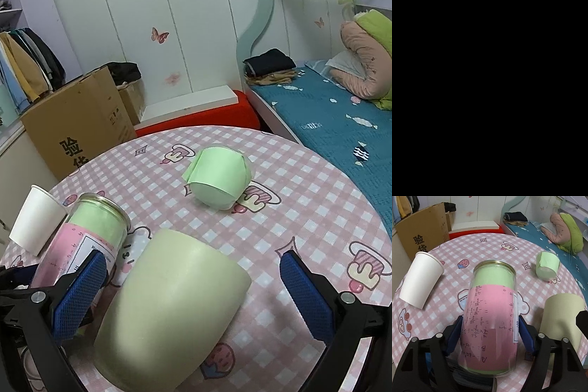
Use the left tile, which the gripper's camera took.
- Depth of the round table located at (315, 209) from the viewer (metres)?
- 0.203 metres
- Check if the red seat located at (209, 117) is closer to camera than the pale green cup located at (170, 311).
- No
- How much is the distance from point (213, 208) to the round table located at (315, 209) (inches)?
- 4.4 inches
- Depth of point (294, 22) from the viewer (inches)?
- 42.2 inches
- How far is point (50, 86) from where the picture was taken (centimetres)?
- 98.6 centimetres
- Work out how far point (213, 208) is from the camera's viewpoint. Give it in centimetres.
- 24.0 centimetres
